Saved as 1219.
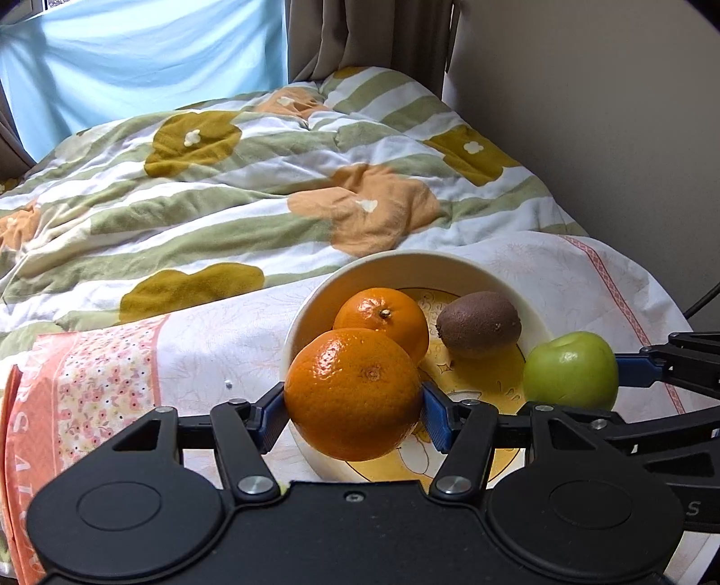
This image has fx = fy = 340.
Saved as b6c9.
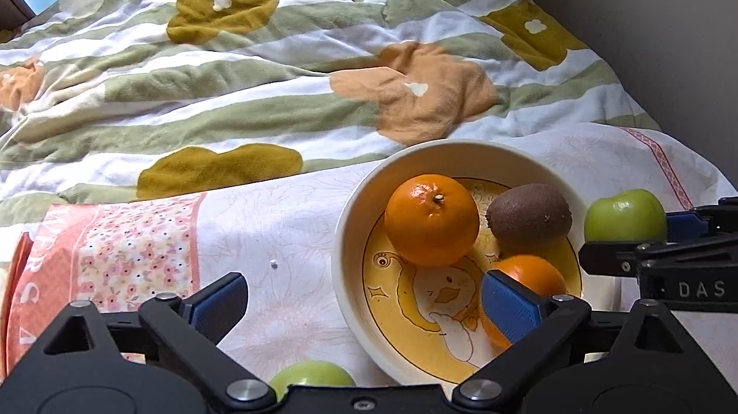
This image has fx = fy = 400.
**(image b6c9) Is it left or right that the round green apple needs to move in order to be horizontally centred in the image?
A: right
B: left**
B

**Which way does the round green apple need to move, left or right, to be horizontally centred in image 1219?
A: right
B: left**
B

